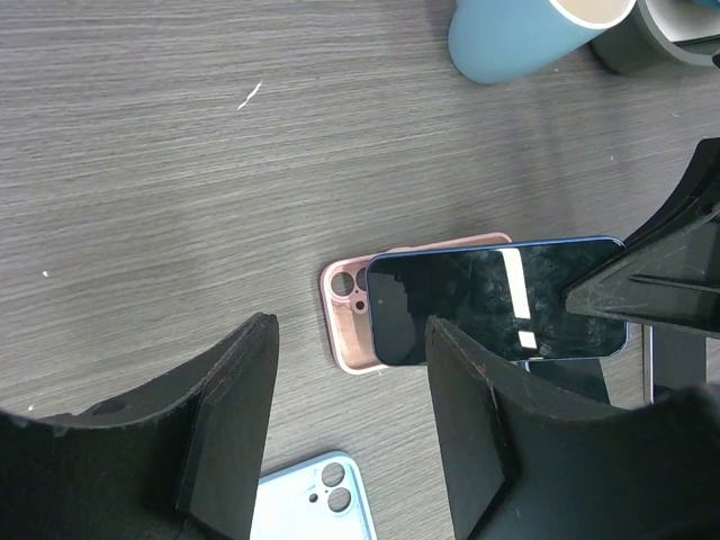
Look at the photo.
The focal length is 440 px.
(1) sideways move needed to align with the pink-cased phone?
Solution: left 8 millimetres
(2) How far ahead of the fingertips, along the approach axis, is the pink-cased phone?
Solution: 98 millimetres
